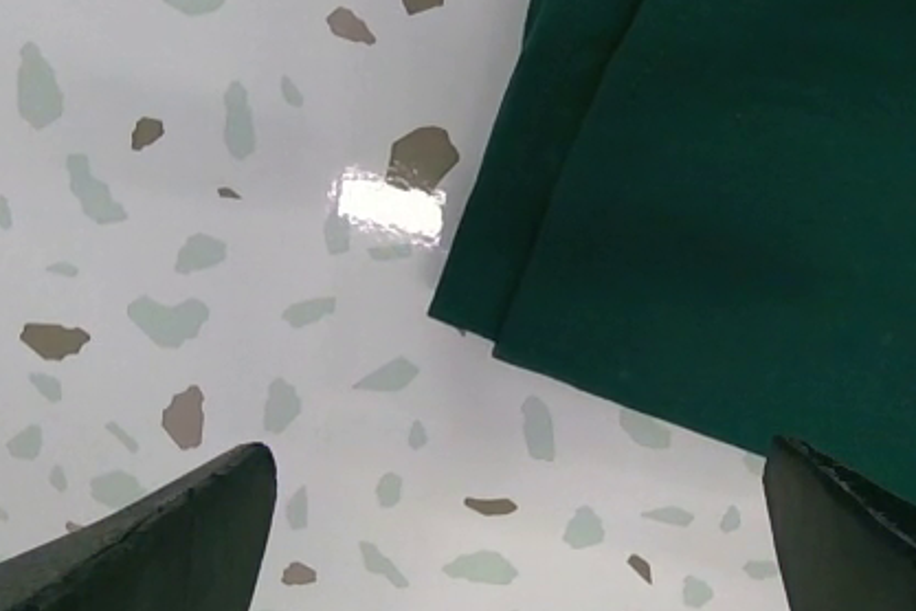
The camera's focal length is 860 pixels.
Say how far the tool tip is from the dark green cloth at column 892, row 187.
Answer: ~0.103 m
